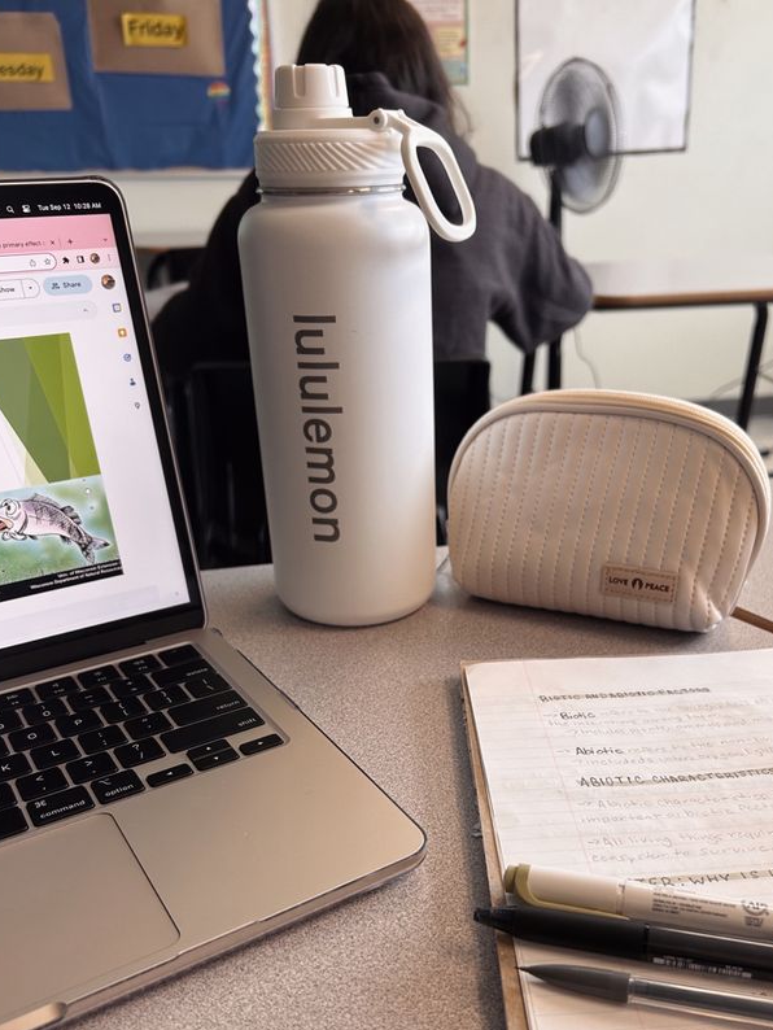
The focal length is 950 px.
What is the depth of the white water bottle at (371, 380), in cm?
50.7
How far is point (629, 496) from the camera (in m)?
0.541
